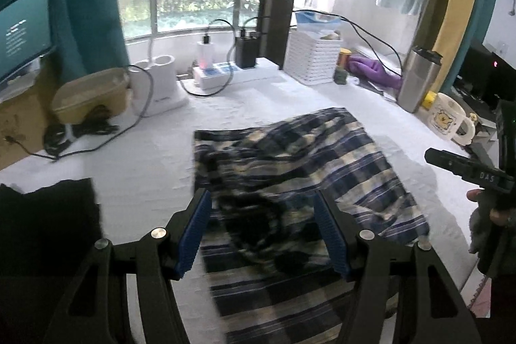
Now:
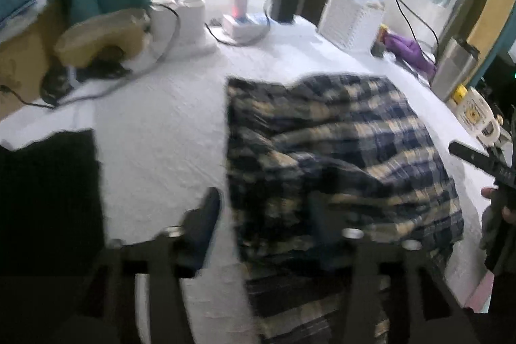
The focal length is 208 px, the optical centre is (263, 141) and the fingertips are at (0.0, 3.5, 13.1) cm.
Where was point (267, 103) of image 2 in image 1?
[229, 151]
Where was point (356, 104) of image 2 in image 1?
[313, 148]
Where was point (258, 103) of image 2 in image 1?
[220, 151]
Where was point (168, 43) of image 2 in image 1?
[146, 102]
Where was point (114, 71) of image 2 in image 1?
[104, 128]
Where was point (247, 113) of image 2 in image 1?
[211, 161]
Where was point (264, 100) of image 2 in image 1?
[225, 149]
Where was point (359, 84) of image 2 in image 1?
[316, 128]
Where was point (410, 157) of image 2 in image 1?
[366, 186]
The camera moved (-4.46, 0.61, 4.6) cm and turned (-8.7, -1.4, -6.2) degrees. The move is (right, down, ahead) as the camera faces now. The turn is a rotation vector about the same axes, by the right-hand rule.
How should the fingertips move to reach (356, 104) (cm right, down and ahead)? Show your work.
In image 1: (313, 148)
Lens distortion: too large to triangulate
Depth by eye ≈ 18.5 cm
Right of the camera ≈ 9.0 cm
Down from the camera ≈ -3.5 cm
From the fingertips = (right, down, depth) - fingertips = (9.0, -3.5, 18.5) - (0.0, 3.5, 13.1) = (9.0, -7.0, 5.4) cm
Between the fingers? no
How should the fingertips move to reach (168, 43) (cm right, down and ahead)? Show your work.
In image 1: (146, 102)
Lens distortion: too large to triangulate
Depth by eye ≈ 26.6 cm
Right of the camera ≈ -14.4 cm
Down from the camera ≈ -14.7 cm
From the fingertips = (right, down, depth) - fingertips = (-14.4, -14.7, 26.6) - (0.0, 3.5, 13.1) = (-14.4, -18.2, 13.5) cm
Between the fingers? no
